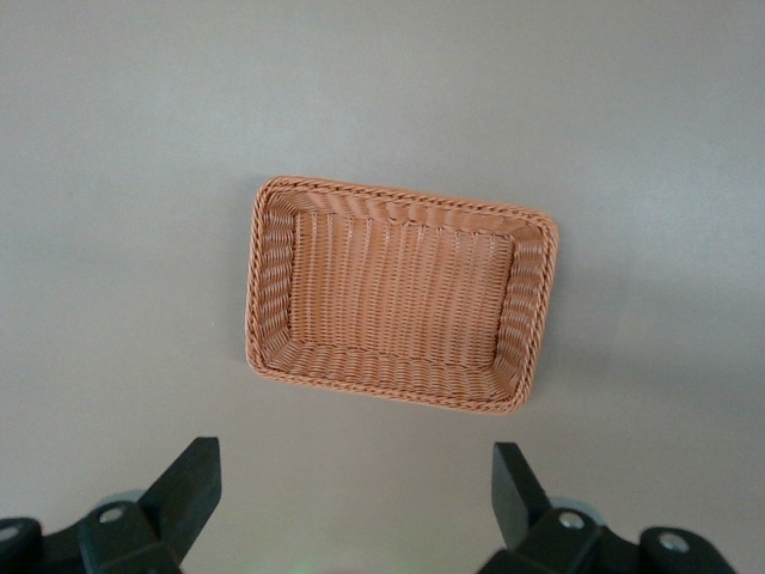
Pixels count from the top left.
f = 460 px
From the fingertips, the distance to the brown basket at (x=395, y=293) comes to 17 inches.
